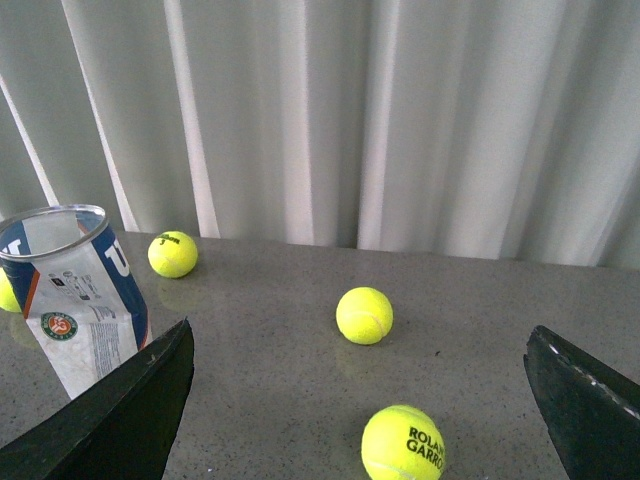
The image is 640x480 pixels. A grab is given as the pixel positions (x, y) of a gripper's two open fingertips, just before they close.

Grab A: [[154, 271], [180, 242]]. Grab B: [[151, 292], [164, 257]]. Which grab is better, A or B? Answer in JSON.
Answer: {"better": "A", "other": "finger_hits_object"}

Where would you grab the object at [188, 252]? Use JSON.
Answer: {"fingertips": [[145, 255], [201, 249]]}

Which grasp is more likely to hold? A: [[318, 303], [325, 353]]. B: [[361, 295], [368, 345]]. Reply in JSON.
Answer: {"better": "B", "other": "misses"}

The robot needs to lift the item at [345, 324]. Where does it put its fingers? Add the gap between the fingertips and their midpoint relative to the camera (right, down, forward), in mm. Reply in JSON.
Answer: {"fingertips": [[333, 308], [396, 328]], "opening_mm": 80, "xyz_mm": [51, 87, 471]}

